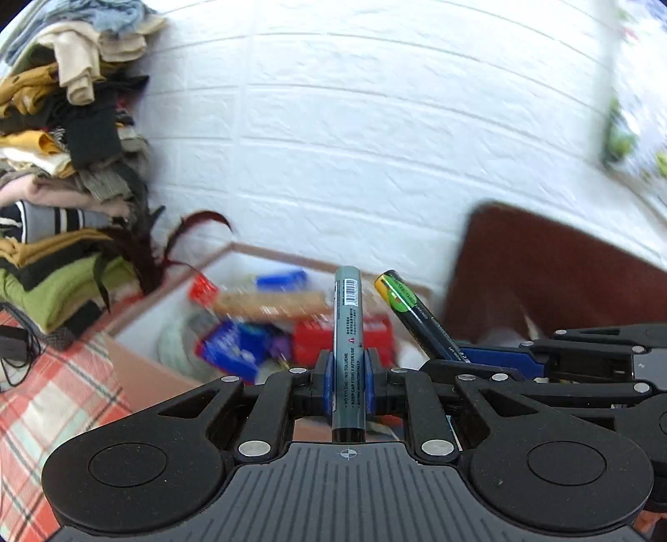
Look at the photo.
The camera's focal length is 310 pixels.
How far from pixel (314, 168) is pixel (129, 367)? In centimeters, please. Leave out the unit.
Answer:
31.8
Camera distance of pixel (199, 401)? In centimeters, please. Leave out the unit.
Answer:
8.0
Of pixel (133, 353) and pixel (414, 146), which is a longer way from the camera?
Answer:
pixel (414, 146)
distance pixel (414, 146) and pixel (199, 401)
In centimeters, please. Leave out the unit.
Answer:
35.9
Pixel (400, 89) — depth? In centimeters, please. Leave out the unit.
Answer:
32.0
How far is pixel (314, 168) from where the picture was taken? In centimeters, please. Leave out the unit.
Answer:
38.4
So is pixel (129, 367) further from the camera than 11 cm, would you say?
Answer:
Yes.
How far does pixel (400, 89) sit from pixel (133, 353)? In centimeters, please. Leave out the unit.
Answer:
40.0
